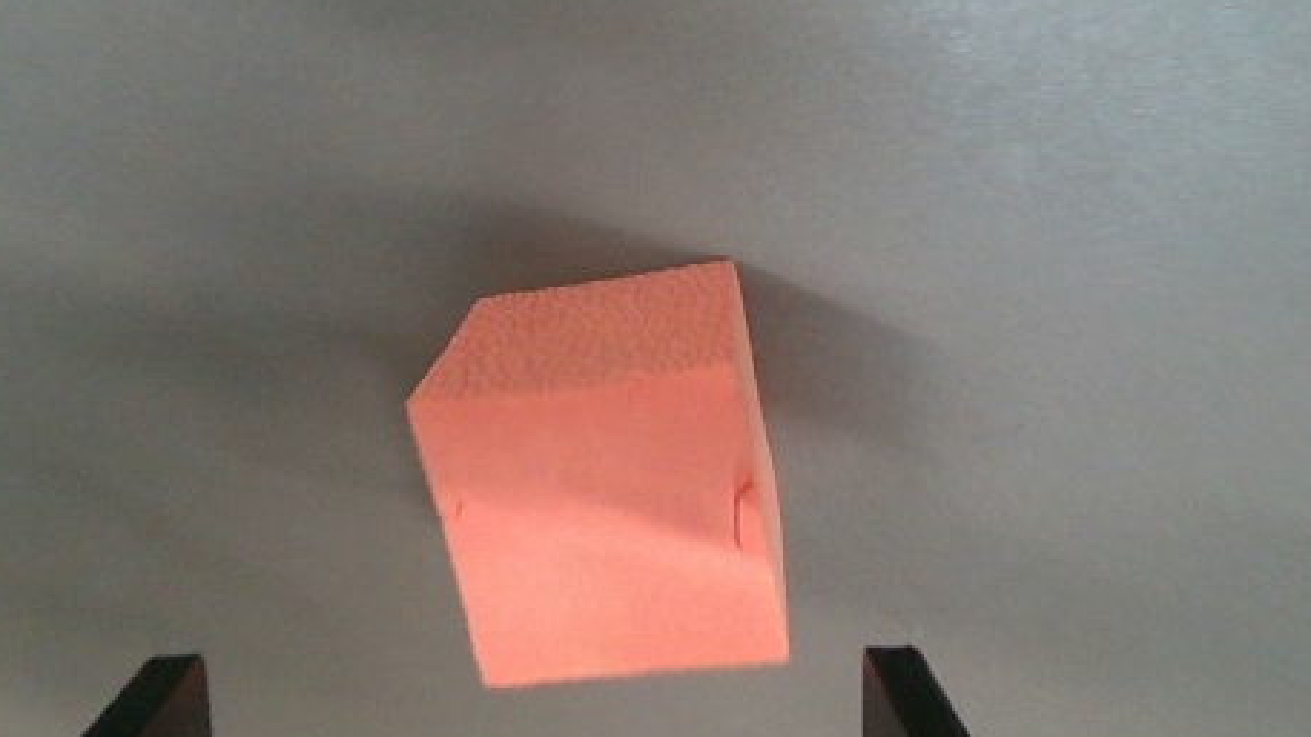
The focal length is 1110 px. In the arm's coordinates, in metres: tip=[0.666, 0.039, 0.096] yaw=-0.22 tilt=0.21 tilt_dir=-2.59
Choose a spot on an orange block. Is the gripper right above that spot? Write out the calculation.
Orange block: at (589, 422)
Going straight down, the gripper lands at: (579, 551)
Offset right in the image ≈ 0.002 m
Offset up in the image ≈ 0.025 m
Image right, in the arm's axes = (cos(yaw), sin(yaw)) = (cos(-0.22), sin(-0.22)) = (0.976, -0.218)
Image up, in the arm's axes = (-sin(yaw), cos(yaw)) = (0.218, 0.976)
Move = offset right × image right + offset up × image up = 0.002 × (0.976, -0.218) + 0.025 × (0.218, 0.976) = (0.007, 0.024) m
New position = tip + move = (0.666, 0.039) + (0.007, 0.024) = (0.673, 0.063) m
Length of the move = √(0.007² + 0.024²) = 0.025 m
Lined up (within 0.02 m)? 0.025 ≥ 0.02, so no
